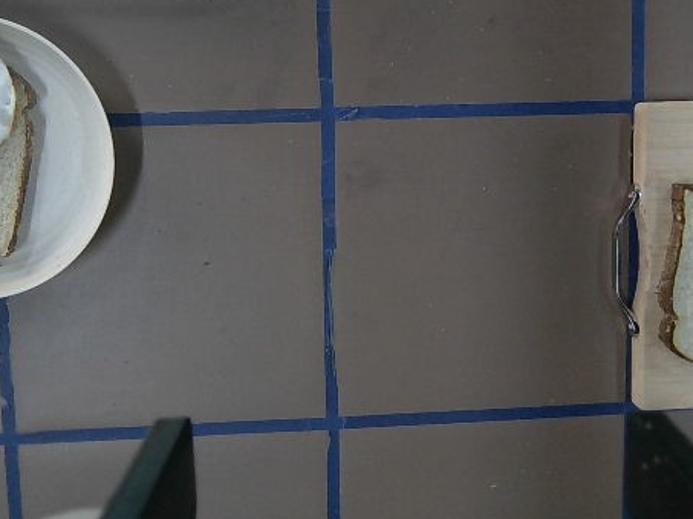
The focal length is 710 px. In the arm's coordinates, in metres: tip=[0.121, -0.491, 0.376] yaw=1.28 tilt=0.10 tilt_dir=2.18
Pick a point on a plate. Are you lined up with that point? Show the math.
Plate: pixel (71, 173)
Spot straight below the gripper: (338, 235)
Gap right in the image ≈ -0.194 m
Gap up in the image ≈ 0.051 m
Image right, in the arm's axes = (cos(yaw), sin(yaw)) = (cos(1.28), sin(1.28)) = (0.287, 0.958)
Image up, in the arm's axes = (-sin(yaw), cos(yaw)) = (-0.958, 0.287)
Move = gap right · image right + gap up · image up = -0.194 · (0.287, 0.958) + 0.051 · (-0.958, 0.287) = (-0.105, -0.171) m
Goal = tip + move = (0.121, -0.491) + (-0.105, -0.171) = (0.016, -0.662) m
Distance to move = √((-0.105)² + (-0.171)²) = 0.201 m
Lined up (within 0.02 m)? 0.201 ≥ 0.02, so no
